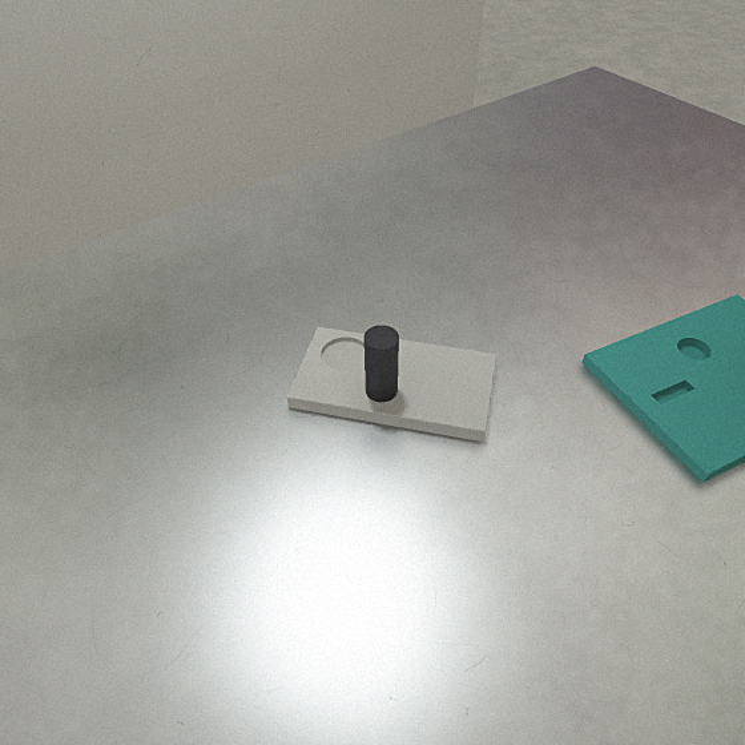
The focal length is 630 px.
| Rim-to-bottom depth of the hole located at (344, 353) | 0.4 cm |
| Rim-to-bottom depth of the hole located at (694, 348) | 0.8 cm |
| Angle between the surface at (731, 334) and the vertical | 90 degrees |
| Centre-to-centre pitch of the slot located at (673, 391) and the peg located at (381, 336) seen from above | 18.6 cm |
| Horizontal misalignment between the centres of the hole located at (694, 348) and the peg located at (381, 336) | 21.6 cm |
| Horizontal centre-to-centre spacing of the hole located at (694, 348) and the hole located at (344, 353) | 23.7 cm |
